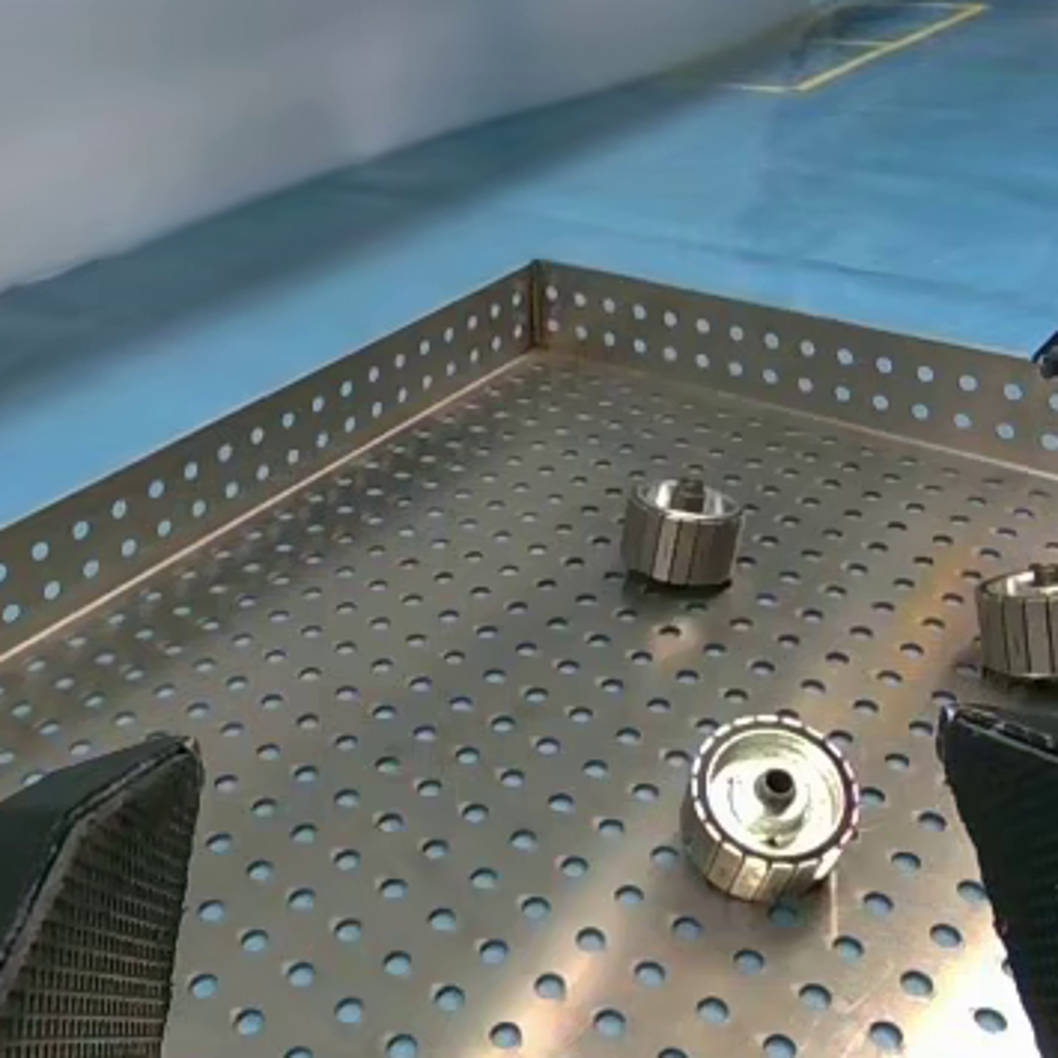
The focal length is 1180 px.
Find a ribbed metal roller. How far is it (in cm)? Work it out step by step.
Location: (1056, 621)
Edge pixels: (1052, 564), (1052, 678)
Size in pixels = 678 − 564 = 114 px
Physical size ≈ 3.0 cm
Distance from the camera = focal length × physical size / size in pixels = 1180 × 3.0 / 114 = 31.1 cm
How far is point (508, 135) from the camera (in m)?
0.816
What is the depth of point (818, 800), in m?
0.250
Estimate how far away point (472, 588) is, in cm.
35.4
